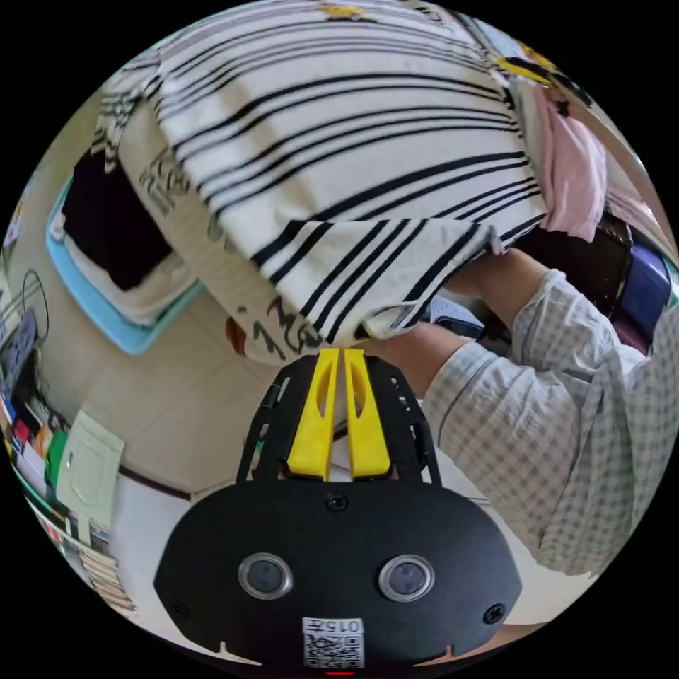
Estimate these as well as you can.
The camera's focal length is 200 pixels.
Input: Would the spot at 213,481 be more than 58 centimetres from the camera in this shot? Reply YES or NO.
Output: YES
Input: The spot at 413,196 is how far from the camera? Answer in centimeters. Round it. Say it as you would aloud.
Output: Nineteen centimetres
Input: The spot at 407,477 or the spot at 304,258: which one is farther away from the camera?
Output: The spot at 304,258
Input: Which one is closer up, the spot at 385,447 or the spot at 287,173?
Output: The spot at 385,447
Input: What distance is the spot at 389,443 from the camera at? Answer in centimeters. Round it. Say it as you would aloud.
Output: Seven centimetres
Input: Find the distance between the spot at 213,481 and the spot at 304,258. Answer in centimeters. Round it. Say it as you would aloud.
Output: One hundred seventy-six centimetres
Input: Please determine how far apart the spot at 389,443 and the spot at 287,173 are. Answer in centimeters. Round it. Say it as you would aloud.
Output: Twenty-three centimetres
